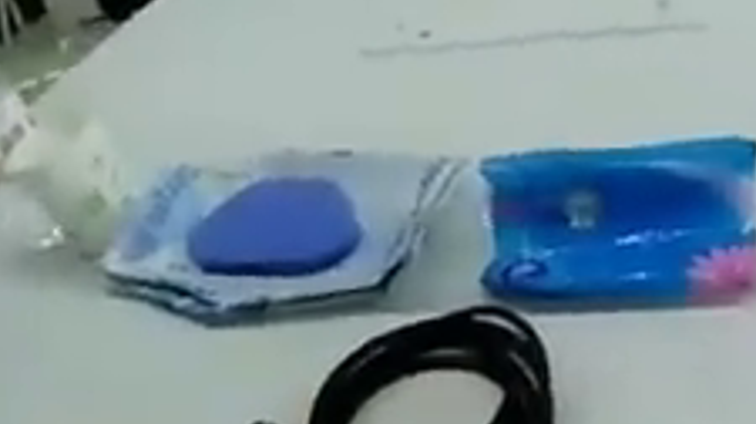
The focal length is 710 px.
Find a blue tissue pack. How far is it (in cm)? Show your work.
Pixel: (593, 223)
Opposite edges: (493, 230), (755, 218)
Apparent span = √((755 − 493)² + (230 − 218)²) = 262 px
Real span ≈ 12.2 cm
Depth = focal length × real span ÷ apparent span = 710 × 12.2 ÷ 262 = 33.1 cm
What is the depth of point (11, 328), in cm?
37.8
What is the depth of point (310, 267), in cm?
36.0
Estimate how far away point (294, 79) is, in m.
0.586
